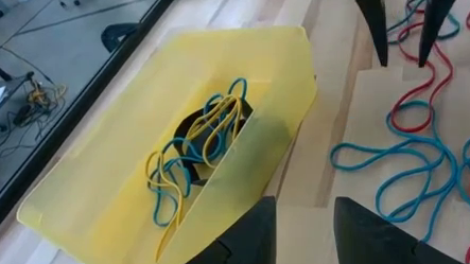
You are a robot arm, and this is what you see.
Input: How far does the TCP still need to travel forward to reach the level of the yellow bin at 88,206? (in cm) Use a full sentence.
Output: The remaining forward travel before the fingers are even with the yellow bin at 88,206 is 21.3 centimeters.
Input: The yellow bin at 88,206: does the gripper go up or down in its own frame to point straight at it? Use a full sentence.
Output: To aim directly at the yellow bin at 88,206, the end effector must shift, in its own frame, down.
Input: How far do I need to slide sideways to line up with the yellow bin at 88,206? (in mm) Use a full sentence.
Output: Relative to the jaws, the side-to-side position of the yellow bin at 88,206 is 202 millimeters to the left.
